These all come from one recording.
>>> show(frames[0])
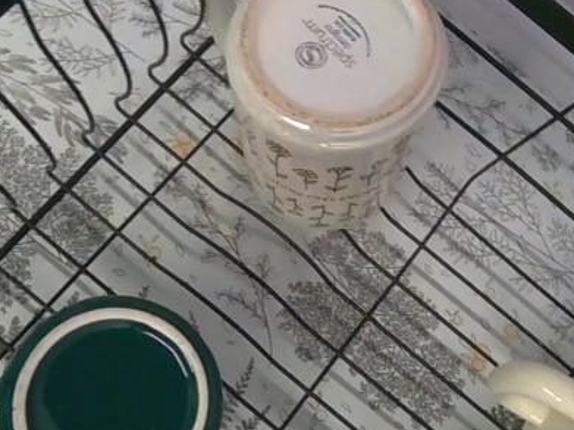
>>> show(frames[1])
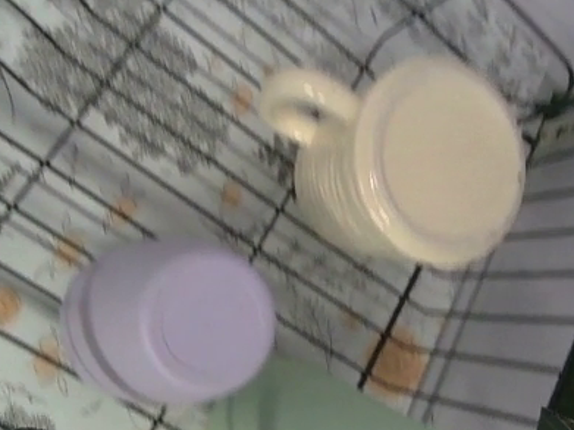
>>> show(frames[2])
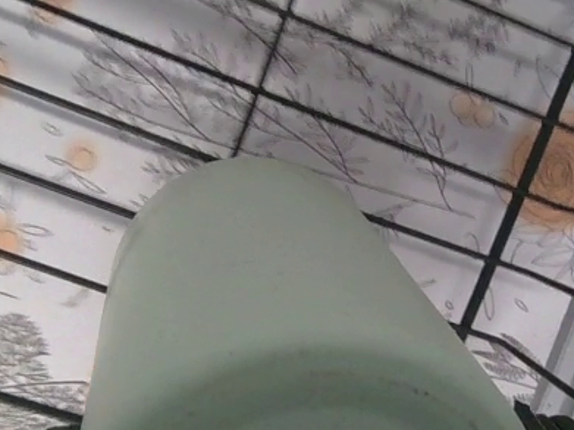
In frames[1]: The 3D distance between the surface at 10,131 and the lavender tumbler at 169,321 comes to 168 mm.
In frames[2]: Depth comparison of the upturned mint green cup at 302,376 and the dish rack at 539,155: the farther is the dish rack.
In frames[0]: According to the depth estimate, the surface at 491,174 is 408 mm from the camera.
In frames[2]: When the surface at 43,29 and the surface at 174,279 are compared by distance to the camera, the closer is the surface at 174,279.
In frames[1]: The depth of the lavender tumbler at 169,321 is 219 mm.
